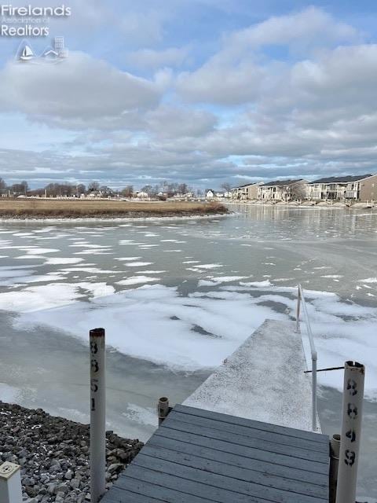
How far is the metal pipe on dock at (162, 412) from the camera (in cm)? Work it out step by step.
Edge pixels: (160, 397), (160, 424)
Real span ≈ 21.6 cm
Apparent span = 424 - 397 = 27 px
Focal length ≈ 380 px
Depth = focal length × real span / apparent span = 380 × 21.6 / 27 = 304.0 cm
